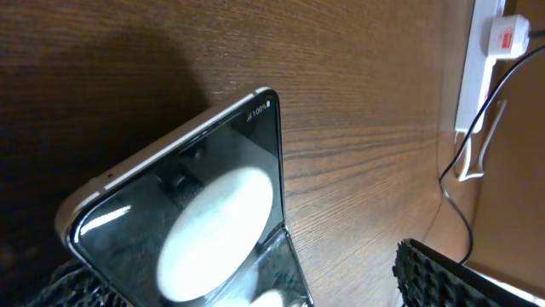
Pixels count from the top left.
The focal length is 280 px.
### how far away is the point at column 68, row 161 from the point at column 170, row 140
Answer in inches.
1.4

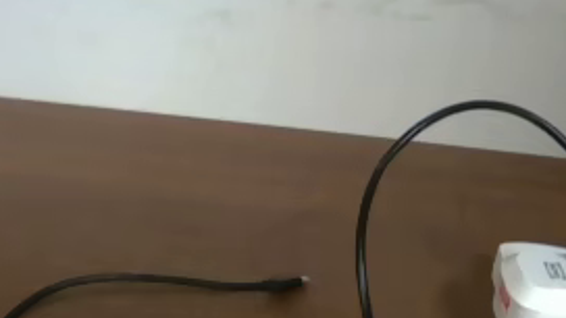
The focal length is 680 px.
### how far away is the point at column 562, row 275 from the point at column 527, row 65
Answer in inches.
11.4

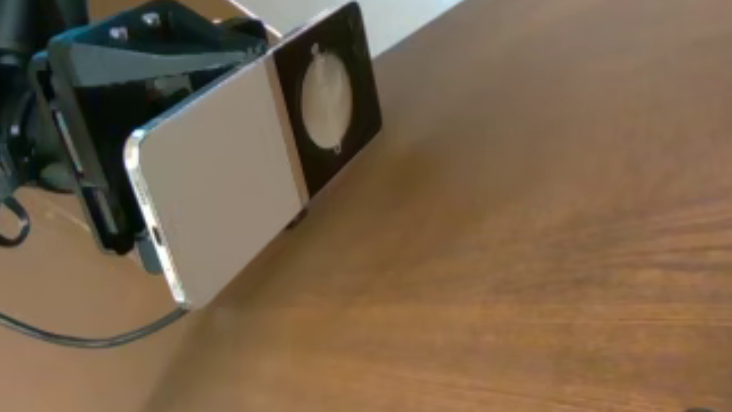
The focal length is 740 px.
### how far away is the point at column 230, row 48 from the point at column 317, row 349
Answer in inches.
15.0

